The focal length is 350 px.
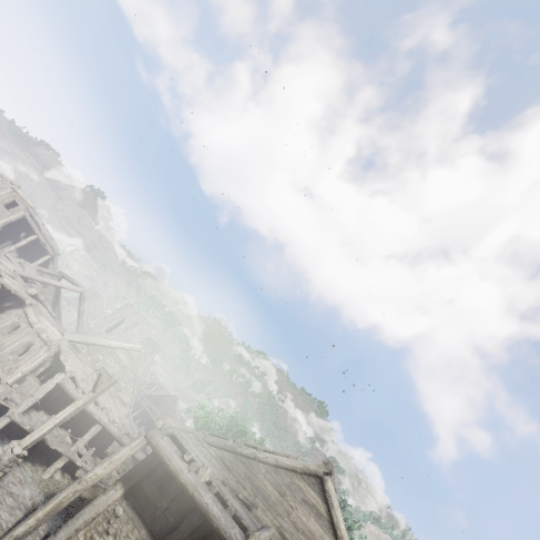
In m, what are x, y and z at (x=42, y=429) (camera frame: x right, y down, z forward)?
(-7.84, 5.53, 11.46)

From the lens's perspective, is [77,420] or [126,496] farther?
[77,420]

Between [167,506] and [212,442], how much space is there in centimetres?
247

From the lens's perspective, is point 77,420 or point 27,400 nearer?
point 27,400

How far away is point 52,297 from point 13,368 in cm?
1570

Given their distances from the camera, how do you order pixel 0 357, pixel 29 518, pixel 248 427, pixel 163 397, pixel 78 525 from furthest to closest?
pixel 163 397 → pixel 248 427 → pixel 0 357 → pixel 78 525 → pixel 29 518

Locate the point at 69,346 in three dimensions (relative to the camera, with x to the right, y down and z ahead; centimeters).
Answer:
(-1072, 415, 1806)

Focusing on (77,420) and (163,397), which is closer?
(77,420)

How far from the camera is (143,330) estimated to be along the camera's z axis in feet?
126

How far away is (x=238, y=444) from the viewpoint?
1264 centimetres

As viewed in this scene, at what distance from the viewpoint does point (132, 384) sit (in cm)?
2262

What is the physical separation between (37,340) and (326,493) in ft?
52.0

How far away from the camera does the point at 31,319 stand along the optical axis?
19.1m

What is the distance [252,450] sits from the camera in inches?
497

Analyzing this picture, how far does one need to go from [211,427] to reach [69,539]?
24.6 metres

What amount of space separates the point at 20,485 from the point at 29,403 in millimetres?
3695

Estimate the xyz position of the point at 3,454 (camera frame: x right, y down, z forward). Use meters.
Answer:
(-8.72, 6.05, 10.79)

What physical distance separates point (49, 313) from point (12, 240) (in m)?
14.1

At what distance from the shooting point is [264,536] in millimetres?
9409

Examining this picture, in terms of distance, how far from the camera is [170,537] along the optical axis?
418 inches

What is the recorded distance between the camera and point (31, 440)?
36.8ft

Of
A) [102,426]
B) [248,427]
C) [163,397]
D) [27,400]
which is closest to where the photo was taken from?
[27,400]

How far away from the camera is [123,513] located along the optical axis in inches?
445
